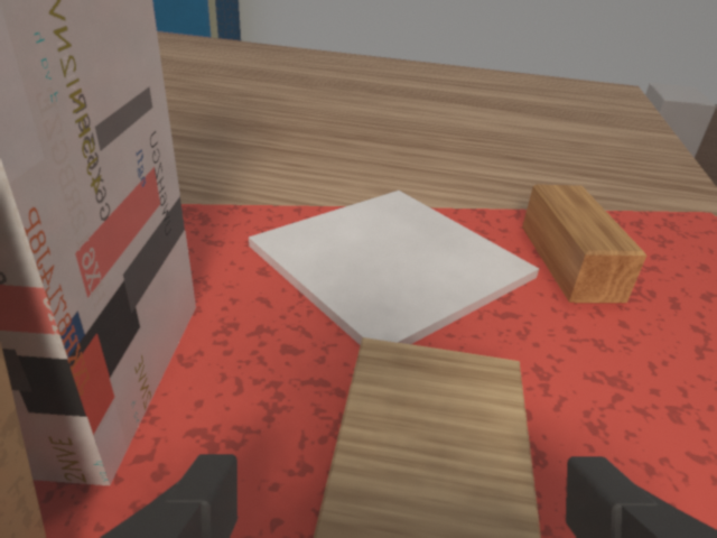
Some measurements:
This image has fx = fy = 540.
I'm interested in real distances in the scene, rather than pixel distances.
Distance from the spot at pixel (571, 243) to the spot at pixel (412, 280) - 3 inches
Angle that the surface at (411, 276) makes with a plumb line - 90°
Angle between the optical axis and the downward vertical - 56°
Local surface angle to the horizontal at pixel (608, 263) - 90°
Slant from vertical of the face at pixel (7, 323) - 0°
